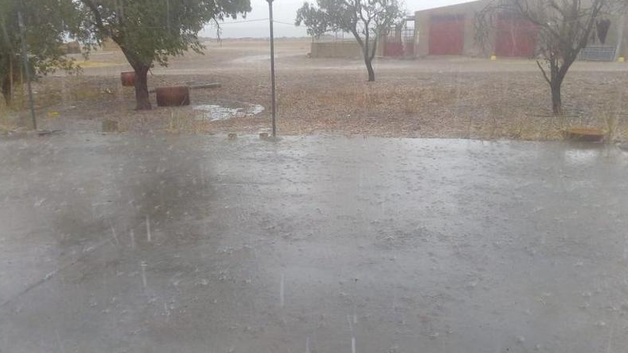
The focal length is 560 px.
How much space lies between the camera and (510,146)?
9.22 metres

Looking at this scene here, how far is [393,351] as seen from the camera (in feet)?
11.3

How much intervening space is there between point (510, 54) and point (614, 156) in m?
26.5

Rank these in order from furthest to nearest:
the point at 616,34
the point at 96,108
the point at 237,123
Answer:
the point at 616,34
the point at 96,108
the point at 237,123

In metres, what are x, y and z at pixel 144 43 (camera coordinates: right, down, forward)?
(-4.00, -3.13, 13.25)

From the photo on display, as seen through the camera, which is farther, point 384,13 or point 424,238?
point 384,13

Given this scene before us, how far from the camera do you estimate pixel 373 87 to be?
1880cm

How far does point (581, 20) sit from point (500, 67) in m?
13.0

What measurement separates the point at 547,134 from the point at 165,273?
791cm

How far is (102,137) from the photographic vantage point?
36.2 ft

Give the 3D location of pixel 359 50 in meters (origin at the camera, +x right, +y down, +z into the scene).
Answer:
(3.22, -9.00, 39.71)

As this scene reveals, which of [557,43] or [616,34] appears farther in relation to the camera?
[616,34]

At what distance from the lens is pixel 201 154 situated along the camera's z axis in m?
9.18

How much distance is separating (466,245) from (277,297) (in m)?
1.91

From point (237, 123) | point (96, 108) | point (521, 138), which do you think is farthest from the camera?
point (96, 108)

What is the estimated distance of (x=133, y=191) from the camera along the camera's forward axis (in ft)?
23.5

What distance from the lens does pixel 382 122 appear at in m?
11.8

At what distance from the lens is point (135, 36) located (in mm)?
13185

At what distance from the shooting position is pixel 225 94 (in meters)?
17.9

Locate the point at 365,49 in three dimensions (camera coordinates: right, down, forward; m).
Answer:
(2.01, -4.97, 21.80)

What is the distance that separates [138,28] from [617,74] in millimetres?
17744

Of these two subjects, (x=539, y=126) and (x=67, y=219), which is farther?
(x=539, y=126)

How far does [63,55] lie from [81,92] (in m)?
3.54
